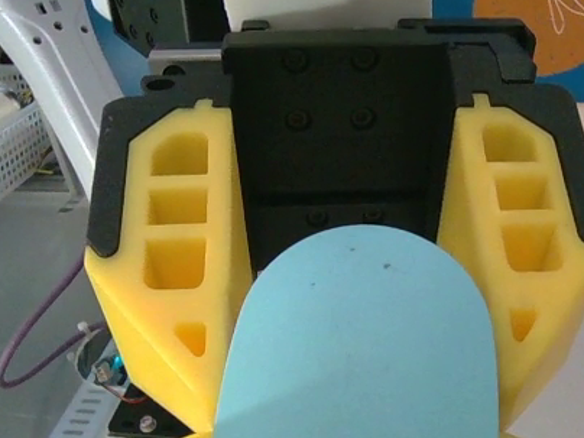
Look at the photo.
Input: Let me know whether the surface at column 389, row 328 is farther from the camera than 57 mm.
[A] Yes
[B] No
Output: A
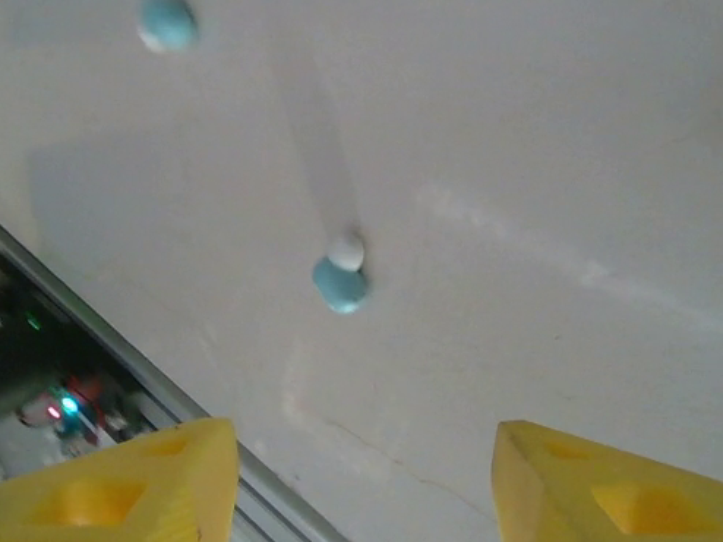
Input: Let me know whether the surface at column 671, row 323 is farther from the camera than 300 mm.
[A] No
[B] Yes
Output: A
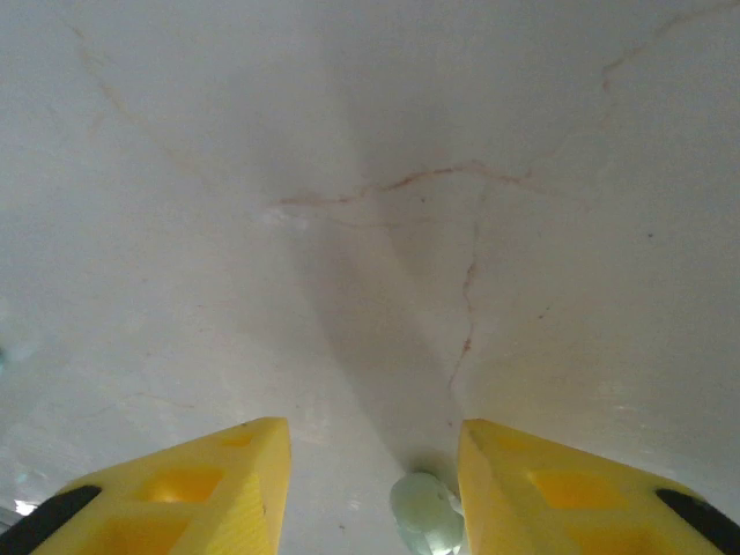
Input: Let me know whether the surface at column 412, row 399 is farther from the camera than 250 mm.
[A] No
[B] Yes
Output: A
